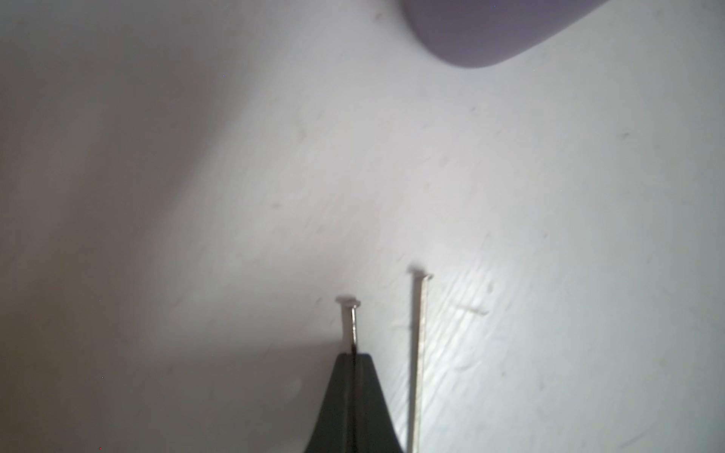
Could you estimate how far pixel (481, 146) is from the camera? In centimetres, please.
10.3
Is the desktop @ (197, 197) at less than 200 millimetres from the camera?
Yep.
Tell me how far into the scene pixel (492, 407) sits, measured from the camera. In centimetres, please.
9.9
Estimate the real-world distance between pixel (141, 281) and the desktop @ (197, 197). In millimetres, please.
32
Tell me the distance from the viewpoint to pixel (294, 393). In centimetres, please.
9.1
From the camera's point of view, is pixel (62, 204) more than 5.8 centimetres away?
Yep.
